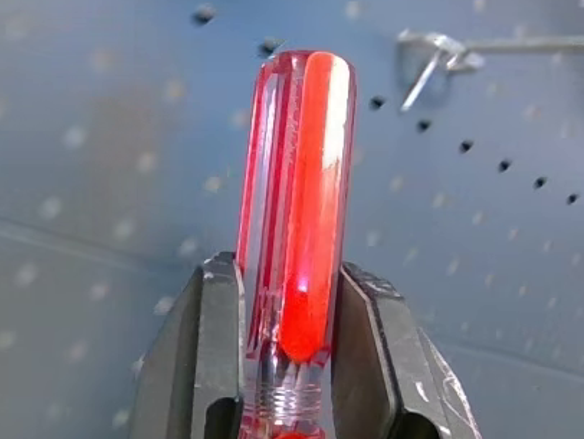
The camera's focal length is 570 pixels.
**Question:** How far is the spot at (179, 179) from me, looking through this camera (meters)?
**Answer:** Depth: 0.196 m.

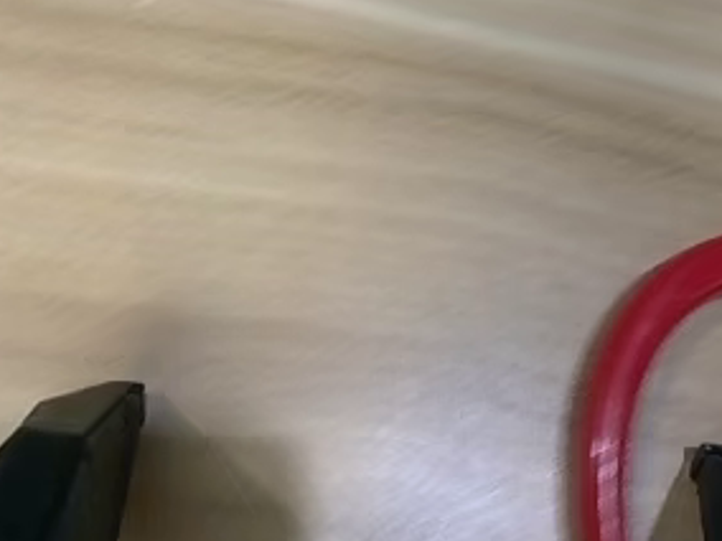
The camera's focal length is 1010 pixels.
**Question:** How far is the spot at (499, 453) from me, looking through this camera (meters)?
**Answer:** Depth: 0.132 m.

